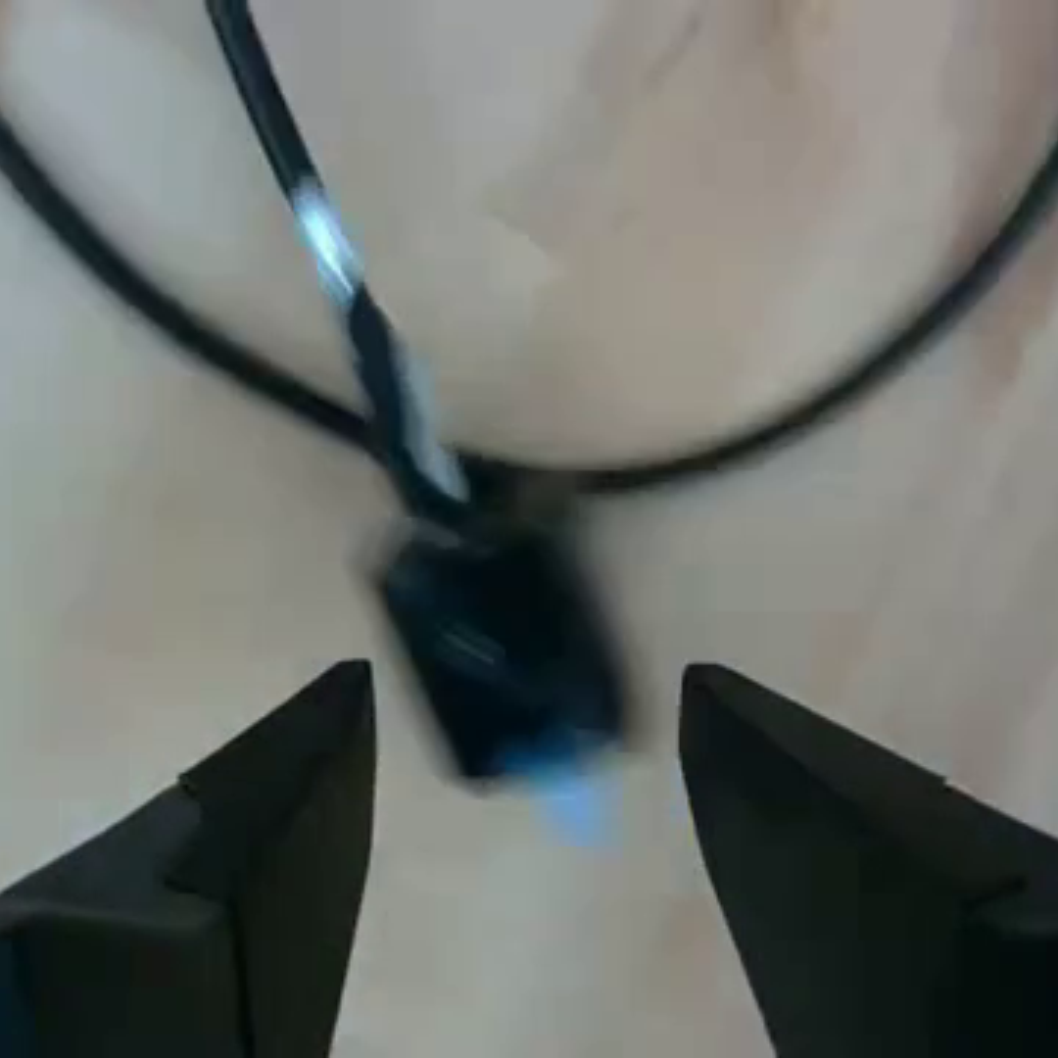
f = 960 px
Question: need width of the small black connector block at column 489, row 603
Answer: About 3.4 cm.

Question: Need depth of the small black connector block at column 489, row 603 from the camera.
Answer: I'd say 15.2 cm.

